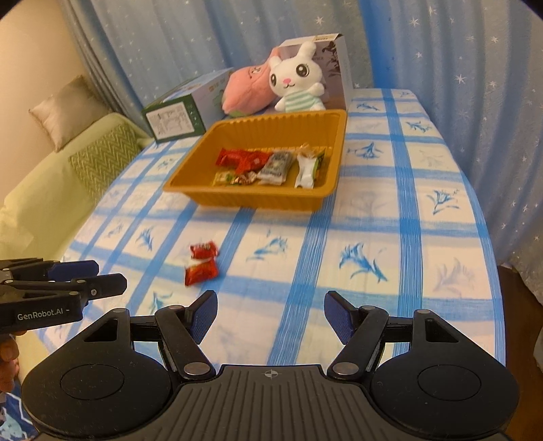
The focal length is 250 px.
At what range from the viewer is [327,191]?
28.3cm

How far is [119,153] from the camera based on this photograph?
1.166 m

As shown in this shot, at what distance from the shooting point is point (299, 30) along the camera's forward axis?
60.9cm

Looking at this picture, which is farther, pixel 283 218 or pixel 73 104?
pixel 73 104

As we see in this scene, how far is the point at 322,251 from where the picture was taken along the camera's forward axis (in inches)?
12.11

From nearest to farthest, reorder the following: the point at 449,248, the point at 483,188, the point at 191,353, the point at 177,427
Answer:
the point at 177,427
the point at 191,353
the point at 449,248
the point at 483,188

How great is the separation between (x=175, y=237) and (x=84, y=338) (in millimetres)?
352

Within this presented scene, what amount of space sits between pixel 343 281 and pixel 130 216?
0.440 m

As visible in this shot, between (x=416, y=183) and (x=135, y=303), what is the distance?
1.499ft

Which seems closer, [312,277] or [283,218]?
[312,277]

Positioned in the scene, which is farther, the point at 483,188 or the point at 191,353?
the point at 483,188

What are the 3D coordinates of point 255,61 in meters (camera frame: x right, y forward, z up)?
(-0.055, 0.746, 0.615)

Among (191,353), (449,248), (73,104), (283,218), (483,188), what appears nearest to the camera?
(191,353)

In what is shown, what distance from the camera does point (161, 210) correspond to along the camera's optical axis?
46.1 centimetres

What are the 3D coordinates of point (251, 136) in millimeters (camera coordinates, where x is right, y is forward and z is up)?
(-38, 478, 196)

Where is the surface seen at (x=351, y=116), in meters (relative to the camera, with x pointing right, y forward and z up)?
(0.182, 0.513, 0.269)

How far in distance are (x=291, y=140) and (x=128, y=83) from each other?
1320 millimetres

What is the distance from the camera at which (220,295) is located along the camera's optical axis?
0.999 ft

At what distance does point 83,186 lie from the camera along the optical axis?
3.702 feet

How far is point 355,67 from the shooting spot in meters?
0.596

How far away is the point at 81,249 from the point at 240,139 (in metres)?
0.433

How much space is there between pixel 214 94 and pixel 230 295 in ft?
1.943

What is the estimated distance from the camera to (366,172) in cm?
37.8
